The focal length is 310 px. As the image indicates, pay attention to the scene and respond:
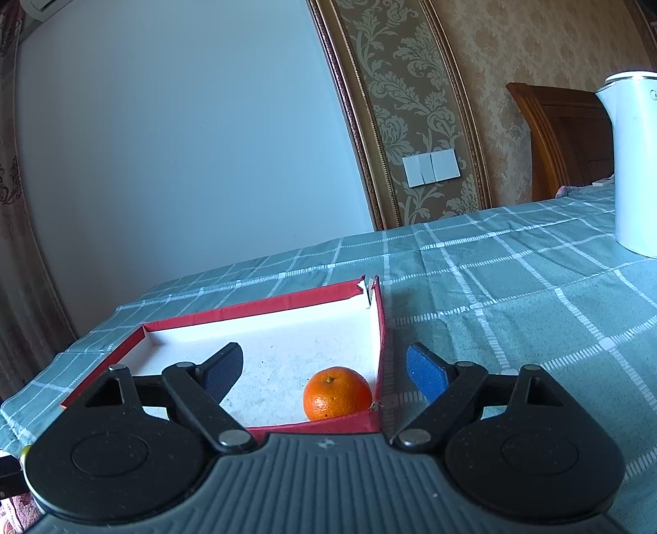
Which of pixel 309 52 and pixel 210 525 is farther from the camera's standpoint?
pixel 309 52

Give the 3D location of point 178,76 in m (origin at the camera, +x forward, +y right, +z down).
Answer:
(0.739, -0.465, -0.625)

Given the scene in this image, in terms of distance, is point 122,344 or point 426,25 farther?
point 426,25

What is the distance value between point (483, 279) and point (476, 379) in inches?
10.79

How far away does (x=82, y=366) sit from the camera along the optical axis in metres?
0.37

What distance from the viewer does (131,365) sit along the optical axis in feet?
1.06

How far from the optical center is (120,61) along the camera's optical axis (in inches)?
27.42

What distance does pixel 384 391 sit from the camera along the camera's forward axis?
20.6 cm

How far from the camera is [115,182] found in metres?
0.82

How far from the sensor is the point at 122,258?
89.1cm

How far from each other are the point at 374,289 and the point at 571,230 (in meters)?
0.35

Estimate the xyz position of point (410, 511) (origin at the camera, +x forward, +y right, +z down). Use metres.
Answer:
(0.036, 0.013, 0.037)

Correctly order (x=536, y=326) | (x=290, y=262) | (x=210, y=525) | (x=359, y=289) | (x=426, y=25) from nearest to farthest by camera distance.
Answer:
(x=210, y=525) → (x=536, y=326) → (x=359, y=289) → (x=290, y=262) → (x=426, y=25)

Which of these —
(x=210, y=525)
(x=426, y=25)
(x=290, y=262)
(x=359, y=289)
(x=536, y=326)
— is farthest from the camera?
(x=426, y=25)

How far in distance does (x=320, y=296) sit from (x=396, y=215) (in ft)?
1.93

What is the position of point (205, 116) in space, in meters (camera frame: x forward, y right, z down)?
(0.789, -0.363, -0.478)

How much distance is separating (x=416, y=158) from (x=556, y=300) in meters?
0.68

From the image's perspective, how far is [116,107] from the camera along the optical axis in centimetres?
74.4

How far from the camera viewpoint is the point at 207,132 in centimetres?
80.7

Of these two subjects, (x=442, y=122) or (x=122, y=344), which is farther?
(x=442, y=122)

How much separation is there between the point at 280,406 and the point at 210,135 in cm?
84.4

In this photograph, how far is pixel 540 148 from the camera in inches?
30.67

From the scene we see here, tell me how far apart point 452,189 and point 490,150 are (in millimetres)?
240
